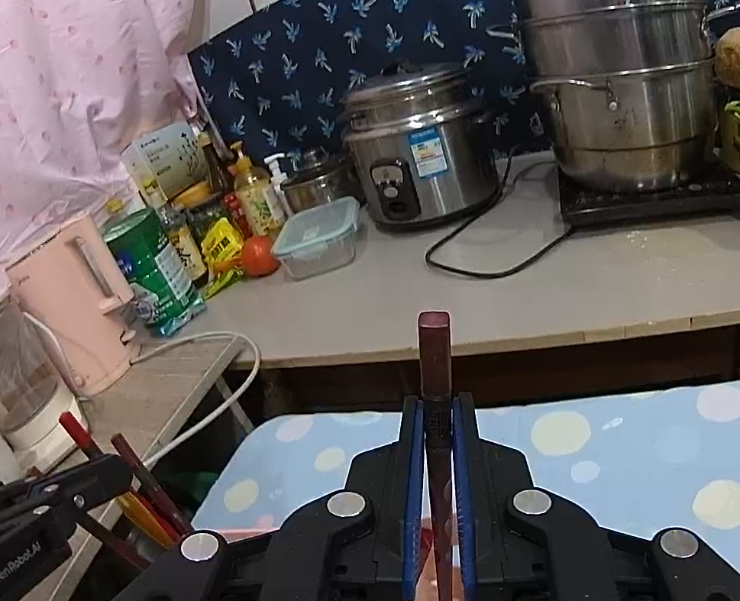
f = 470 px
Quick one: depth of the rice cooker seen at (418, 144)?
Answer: 0.710m
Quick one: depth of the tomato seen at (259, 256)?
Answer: 0.859m
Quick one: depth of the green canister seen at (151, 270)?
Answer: 0.755m
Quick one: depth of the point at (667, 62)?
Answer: 0.444m
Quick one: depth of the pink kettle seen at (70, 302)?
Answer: 0.609m
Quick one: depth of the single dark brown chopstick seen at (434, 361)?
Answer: 0.105m
